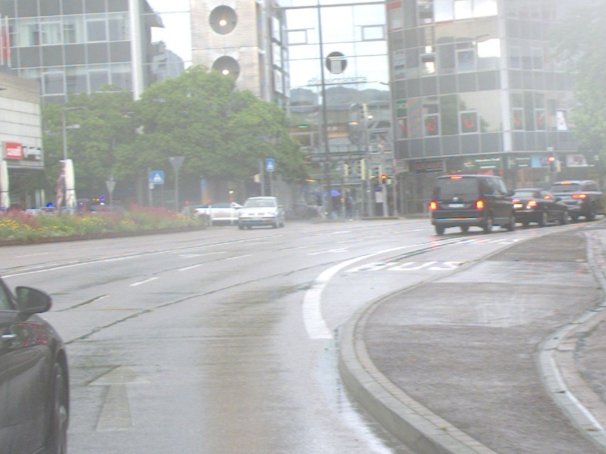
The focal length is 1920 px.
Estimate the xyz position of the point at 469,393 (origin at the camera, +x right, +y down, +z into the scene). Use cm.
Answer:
(112, 111, 1285)

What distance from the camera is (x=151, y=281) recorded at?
33.8 metres

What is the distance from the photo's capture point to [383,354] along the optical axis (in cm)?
1591

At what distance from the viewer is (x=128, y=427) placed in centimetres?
1259

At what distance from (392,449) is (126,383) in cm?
509

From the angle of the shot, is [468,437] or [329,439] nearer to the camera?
[468,437]

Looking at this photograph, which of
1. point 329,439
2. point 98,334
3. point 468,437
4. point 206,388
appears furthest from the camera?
point 98,334

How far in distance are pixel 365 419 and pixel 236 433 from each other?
1.07m

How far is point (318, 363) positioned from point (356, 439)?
17.7 feet

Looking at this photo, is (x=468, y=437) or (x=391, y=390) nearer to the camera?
(x=468, y=437)

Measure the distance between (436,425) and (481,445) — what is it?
29.4 inches

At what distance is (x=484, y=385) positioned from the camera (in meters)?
13.7

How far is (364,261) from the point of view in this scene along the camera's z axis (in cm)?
3946

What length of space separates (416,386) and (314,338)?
6.70 meters

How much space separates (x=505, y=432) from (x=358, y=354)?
204 inches

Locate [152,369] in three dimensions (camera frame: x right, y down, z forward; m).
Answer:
(-1.31, 1.23, 16.61)

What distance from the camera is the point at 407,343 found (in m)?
17.0

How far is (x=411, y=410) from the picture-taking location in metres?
12.2

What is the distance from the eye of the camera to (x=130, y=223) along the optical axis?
75.1 meters

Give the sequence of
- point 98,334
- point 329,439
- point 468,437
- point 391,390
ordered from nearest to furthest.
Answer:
point 468,437
point 329,439
point 391,390
point 98,334

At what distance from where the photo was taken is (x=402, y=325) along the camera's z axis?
63.6 ft

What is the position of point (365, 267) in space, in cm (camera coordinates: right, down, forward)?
(120, 78, 3667)

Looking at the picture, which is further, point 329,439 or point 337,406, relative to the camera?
point 337,406
